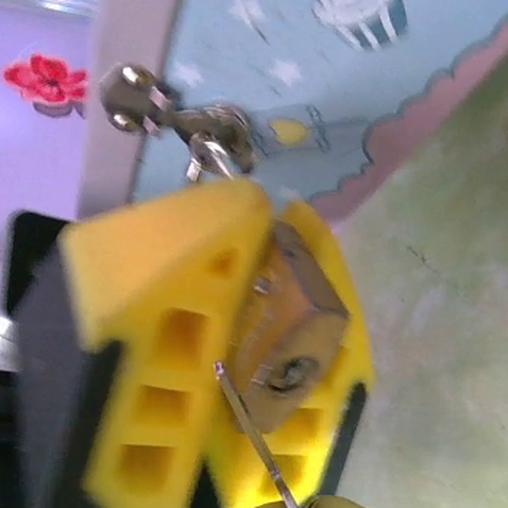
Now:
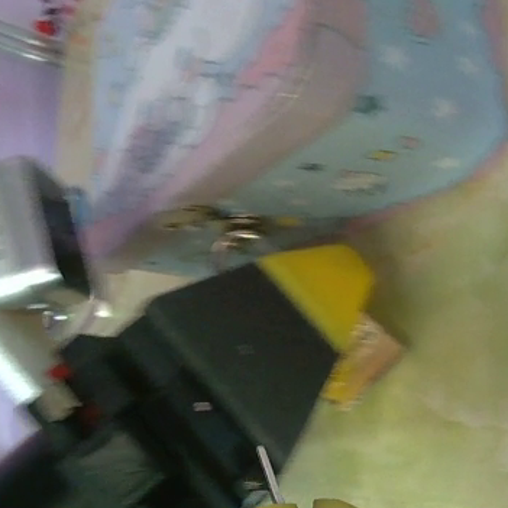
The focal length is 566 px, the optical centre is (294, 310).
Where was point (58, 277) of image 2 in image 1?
moved
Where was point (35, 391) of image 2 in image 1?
moved
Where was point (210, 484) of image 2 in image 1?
out of view
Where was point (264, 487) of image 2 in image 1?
out of view
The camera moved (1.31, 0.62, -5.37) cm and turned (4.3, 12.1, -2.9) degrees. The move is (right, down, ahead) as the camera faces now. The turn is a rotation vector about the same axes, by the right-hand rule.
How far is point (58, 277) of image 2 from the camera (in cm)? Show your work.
Match in image 1: it moved, so can't triangulate
Estimated depth: about 16.3 cm
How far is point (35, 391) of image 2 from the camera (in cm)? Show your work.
Match in image 1: it moved, so can't triangulate
Estimated depth: about 14.6 cm
